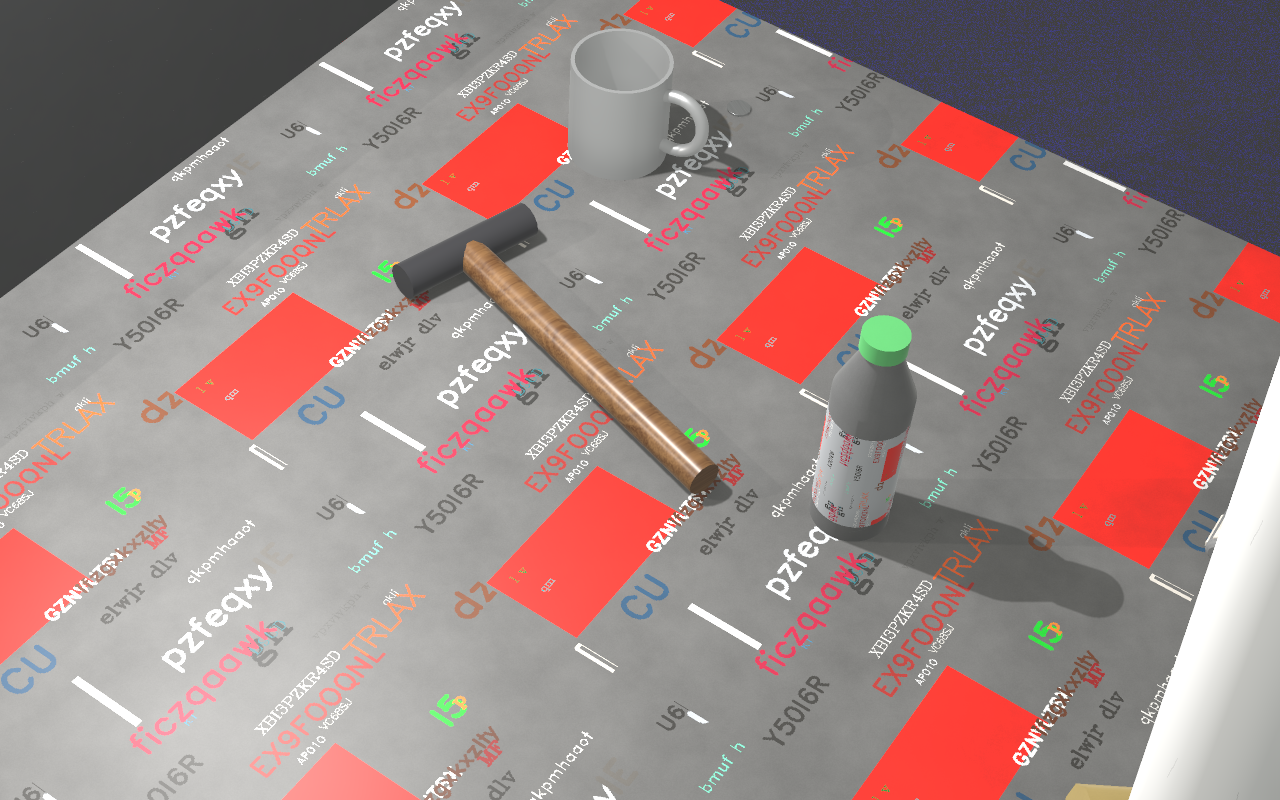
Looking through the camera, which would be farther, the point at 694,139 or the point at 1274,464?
the point at 694,139

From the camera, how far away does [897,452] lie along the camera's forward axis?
3.998ft

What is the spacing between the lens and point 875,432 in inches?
47.01

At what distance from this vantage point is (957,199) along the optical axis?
4.928ft

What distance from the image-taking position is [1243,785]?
818mm

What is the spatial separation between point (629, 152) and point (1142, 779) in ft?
2.422

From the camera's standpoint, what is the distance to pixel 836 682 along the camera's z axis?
3.941ft

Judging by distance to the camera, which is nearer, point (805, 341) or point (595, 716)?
point (595, 716)

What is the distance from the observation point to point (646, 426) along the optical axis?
1301 millimetres

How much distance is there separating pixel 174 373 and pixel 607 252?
12.76 inches

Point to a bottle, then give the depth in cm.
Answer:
(865, 434), 119.6 cm

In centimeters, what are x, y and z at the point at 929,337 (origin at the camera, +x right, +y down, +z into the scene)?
(20.7, -4.5, 140.2)

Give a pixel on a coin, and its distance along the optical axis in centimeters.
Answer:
(738, 108), 155.7 centimeters

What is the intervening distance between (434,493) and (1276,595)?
25.59 inches

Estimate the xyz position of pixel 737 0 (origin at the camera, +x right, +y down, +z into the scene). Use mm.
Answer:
(137, -563, 2766)

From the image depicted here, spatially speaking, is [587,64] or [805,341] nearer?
[805,341]

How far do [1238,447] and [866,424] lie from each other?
0.317m

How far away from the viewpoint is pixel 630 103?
4.725 feet

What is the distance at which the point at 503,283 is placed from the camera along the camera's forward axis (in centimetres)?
138.1
